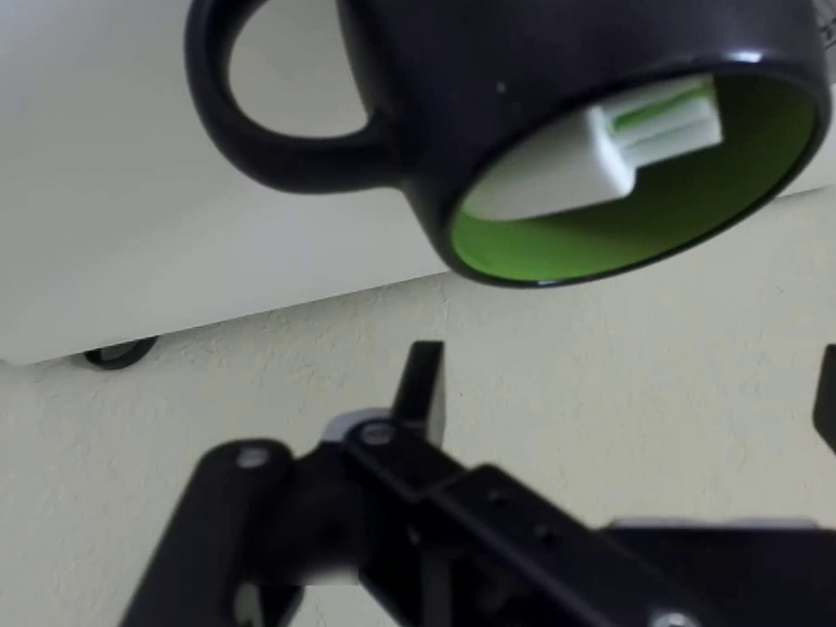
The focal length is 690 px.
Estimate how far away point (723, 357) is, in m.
0.43
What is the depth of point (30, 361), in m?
0.39
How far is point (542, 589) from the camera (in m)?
0.08
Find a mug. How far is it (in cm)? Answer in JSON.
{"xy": [500, 36], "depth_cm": 12.4}
